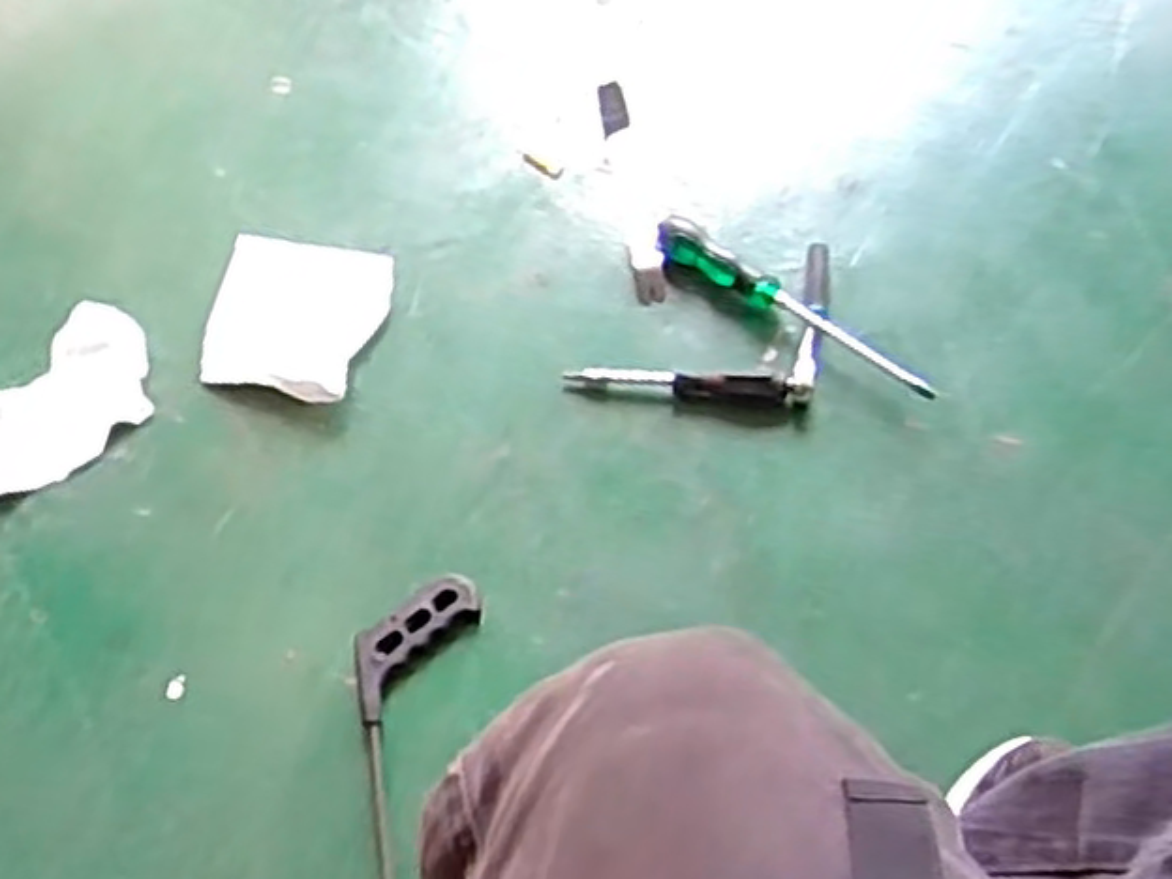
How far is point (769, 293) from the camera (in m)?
0.992
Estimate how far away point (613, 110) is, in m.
1.122
